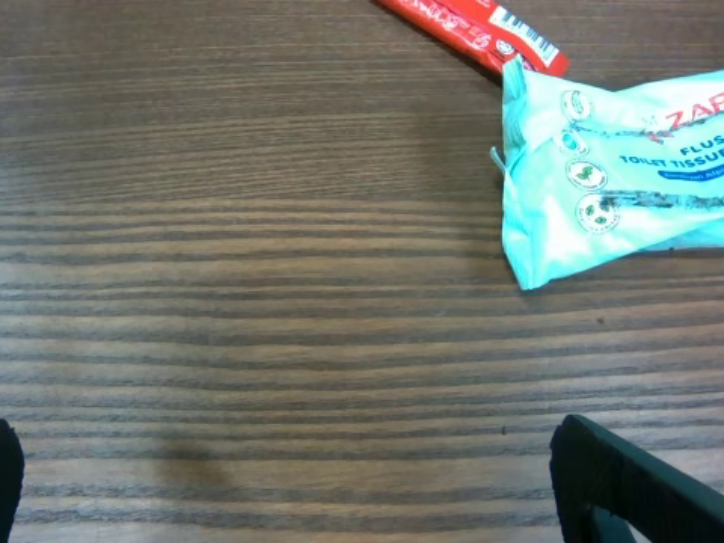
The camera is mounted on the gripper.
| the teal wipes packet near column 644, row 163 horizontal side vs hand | right |
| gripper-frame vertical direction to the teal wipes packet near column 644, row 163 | up |
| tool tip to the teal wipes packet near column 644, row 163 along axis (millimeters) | 103 |
